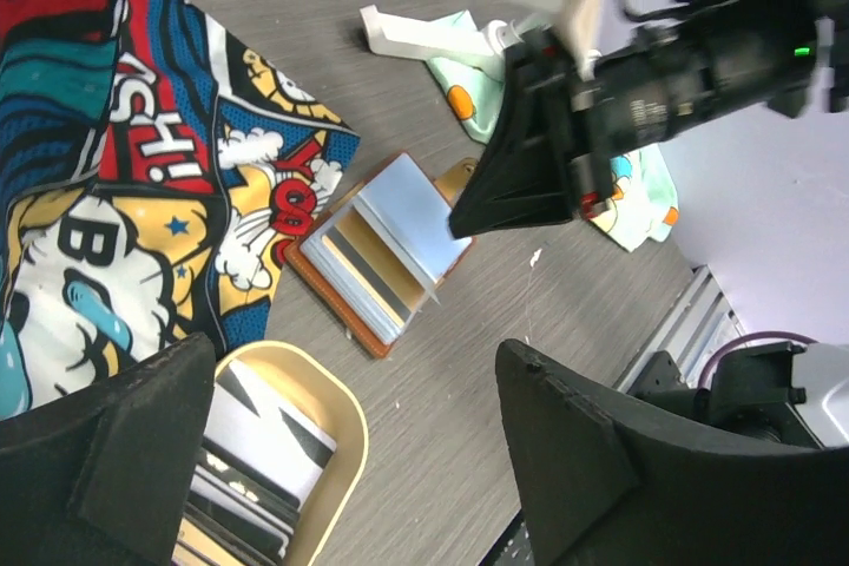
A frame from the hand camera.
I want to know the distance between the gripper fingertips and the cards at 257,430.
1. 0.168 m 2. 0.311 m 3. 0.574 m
1
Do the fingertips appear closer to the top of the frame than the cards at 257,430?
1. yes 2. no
1
